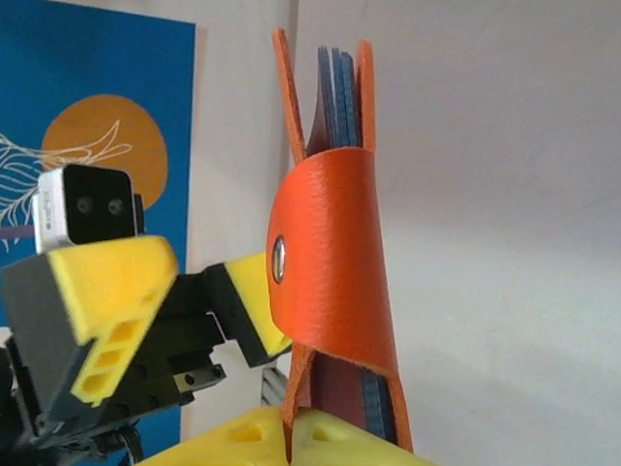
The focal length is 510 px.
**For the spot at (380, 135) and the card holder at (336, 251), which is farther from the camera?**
The spot at (380, 135)

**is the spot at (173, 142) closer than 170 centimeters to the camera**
Yes

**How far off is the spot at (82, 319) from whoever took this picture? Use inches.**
6.1 inches

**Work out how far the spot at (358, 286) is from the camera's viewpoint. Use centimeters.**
8.7 centimeters

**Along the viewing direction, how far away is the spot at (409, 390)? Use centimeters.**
43.1 centimeters

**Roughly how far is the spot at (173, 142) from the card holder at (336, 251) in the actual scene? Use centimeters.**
64.8 centimeters

